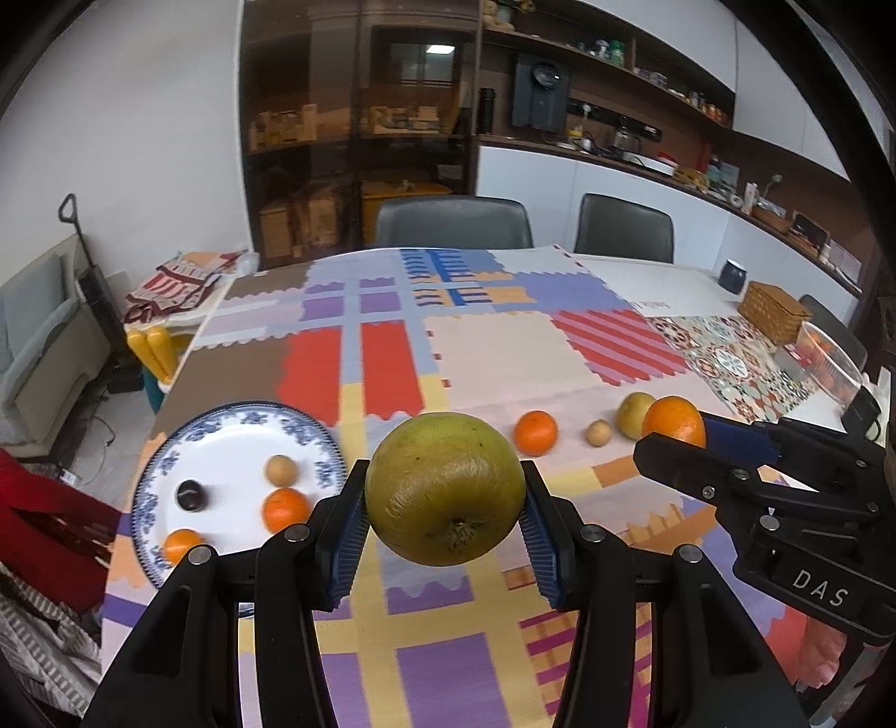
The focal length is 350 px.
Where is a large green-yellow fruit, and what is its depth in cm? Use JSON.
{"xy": [446, 481], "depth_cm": 8.7}
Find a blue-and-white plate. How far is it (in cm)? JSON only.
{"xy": [225, 446], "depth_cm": 28.2}
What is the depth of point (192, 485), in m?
0.224
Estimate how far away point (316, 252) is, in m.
1.253
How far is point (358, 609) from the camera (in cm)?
19.5
